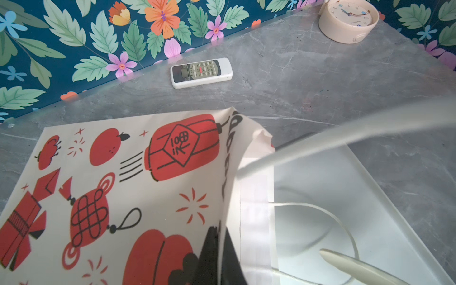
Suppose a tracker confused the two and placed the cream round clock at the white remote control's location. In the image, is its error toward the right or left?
Left.
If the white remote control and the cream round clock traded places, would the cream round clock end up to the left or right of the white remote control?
Left.
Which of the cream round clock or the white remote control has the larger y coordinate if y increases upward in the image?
The cream round clock.
